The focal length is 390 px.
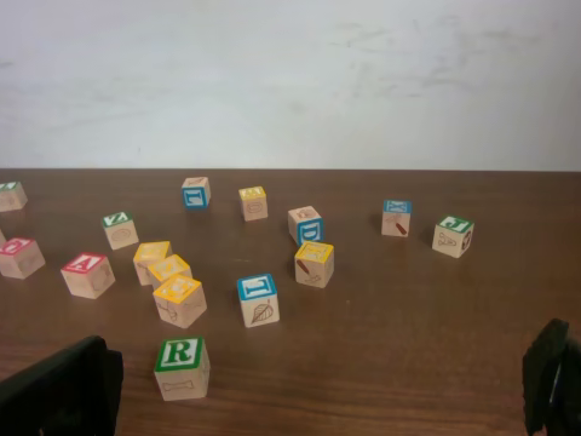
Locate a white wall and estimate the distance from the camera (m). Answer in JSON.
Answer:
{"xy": [306, 73], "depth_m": 0.571}

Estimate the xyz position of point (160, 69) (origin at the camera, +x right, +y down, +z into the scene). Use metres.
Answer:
(-0.196, -0.224, 0.595)

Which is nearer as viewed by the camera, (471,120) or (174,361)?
(174,361)

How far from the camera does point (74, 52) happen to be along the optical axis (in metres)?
0.599

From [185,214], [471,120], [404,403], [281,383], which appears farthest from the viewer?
[471,120]

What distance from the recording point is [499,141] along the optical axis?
22.94 inches

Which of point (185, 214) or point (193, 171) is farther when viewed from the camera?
point (193, 171)

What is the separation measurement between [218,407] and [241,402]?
0.053ft

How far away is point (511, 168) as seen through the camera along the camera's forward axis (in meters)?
0.600

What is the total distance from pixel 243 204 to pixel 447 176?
0.316 meters

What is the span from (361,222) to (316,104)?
0.692 ft

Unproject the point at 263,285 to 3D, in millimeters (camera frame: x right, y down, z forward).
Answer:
(-23, 58, 339)

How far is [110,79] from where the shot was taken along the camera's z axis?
61.1 centimetres

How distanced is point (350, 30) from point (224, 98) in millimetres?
210

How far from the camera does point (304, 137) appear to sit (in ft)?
2.029

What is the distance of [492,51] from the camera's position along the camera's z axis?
1.721ft

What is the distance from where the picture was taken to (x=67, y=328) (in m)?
0.350

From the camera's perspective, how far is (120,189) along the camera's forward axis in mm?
608
